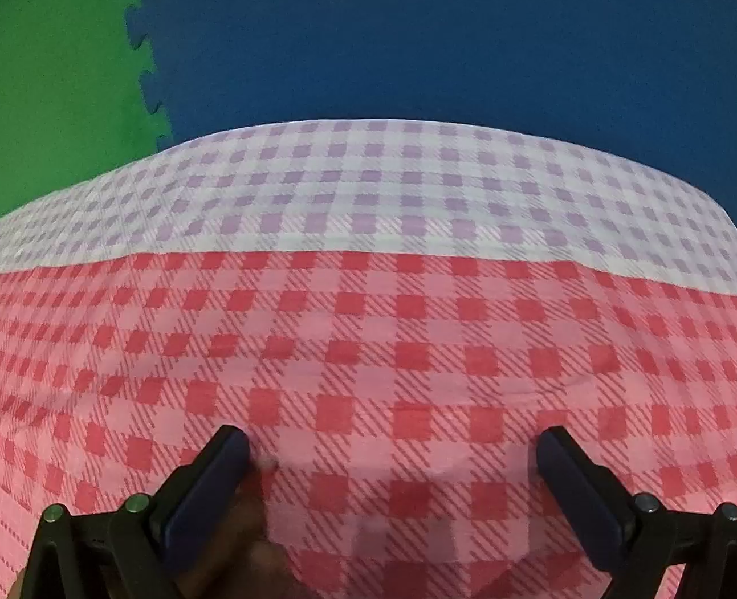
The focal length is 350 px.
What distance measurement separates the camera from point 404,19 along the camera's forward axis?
0.203 metres

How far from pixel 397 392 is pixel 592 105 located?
287 millimetres

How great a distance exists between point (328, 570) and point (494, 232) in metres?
0.165

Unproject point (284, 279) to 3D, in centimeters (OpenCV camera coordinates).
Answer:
(-3.8, -0.9, 15.7)

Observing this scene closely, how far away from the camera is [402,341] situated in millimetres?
131

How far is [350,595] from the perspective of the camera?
73 millimetres

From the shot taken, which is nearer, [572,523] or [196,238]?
[572,523]

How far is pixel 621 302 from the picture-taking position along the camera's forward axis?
0.138 m

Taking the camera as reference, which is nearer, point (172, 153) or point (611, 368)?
point (611, 368)

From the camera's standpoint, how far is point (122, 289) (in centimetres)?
16.1

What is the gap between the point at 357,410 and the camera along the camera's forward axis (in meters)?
0.114

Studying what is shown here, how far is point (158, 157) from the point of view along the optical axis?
0.269m

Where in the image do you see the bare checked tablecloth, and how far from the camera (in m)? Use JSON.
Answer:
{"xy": [398, 329], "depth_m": 0.135}

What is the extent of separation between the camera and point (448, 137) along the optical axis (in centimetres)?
23.6

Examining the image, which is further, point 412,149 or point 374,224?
point 412,149

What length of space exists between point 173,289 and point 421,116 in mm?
224

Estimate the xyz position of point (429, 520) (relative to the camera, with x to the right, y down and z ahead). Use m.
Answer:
(0.017, 0.064, 0.087)

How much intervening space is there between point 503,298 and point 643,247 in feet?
0.384
